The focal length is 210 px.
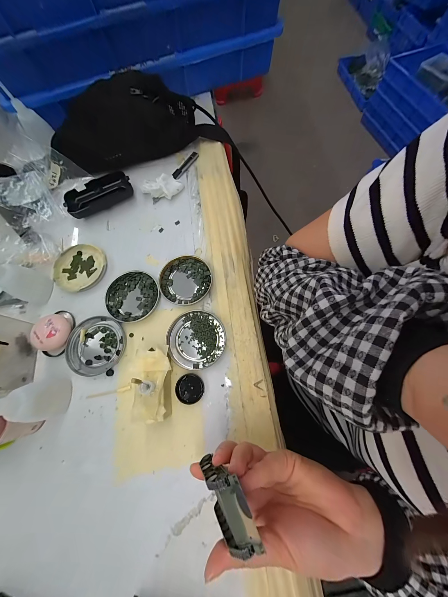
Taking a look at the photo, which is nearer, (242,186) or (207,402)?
(207,402)

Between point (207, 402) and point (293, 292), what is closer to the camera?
point (293, 292)

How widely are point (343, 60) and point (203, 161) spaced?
8.511 feet

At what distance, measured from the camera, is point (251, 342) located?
11.34 inches

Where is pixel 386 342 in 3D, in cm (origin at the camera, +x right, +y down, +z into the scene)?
(7.4, 2.0, 9.6)

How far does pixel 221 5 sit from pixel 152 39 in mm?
132

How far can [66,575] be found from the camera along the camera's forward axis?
218 mm

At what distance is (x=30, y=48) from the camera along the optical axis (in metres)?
0.323

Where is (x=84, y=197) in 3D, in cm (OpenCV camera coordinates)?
(-24.5, -17.7, 36.7)

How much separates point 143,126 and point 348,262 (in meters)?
0.404

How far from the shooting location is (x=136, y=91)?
0.321 m

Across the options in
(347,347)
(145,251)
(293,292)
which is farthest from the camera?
(145,251)

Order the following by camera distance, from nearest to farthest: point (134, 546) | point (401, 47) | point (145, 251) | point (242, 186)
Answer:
point (134, 546), point (145, 251), point (242, 186), point (401, 47)

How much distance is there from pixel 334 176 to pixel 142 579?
1.778 m

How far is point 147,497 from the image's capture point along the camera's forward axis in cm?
24.0

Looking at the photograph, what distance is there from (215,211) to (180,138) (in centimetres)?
16.5

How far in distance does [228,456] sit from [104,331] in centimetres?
23.0

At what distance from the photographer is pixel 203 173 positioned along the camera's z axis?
38.5 centimetres

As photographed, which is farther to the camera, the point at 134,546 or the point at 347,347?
the point at 134,546

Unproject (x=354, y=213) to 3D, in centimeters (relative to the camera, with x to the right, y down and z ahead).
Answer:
(11.4, -7.4, 18.3)

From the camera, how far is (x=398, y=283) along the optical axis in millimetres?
133

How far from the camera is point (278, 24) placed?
0.408 metres

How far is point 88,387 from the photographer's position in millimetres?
278
